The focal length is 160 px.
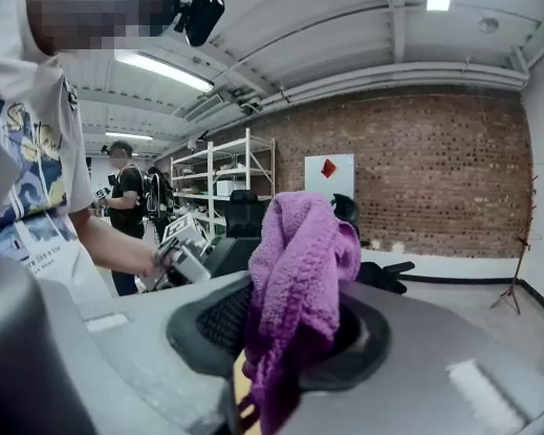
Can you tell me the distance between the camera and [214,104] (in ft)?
6.813

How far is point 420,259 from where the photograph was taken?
4.818 feet

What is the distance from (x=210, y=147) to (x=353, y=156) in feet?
7.110

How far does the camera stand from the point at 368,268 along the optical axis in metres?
1.212

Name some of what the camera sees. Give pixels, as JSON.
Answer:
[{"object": "purple cloth", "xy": [297, 284]}]

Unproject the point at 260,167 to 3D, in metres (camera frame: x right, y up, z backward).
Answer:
(-0.165, 0.700, -2.145)

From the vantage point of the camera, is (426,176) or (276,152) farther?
(276,152)

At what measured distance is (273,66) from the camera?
60.45 inches

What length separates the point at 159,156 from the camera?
4.732 metres

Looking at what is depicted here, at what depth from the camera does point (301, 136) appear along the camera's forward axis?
2079 mm

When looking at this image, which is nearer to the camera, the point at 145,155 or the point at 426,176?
the point at 426,176

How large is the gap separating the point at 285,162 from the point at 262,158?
431mm

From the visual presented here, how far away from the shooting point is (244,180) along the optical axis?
2826 millimetres

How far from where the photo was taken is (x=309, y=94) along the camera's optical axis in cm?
162.7

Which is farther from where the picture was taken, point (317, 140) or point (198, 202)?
point (198, 202)

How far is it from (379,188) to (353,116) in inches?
37.88

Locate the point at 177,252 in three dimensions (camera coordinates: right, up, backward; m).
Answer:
(-0.159, -0.061, -0.251)

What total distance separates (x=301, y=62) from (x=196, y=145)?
248.9 centimetres
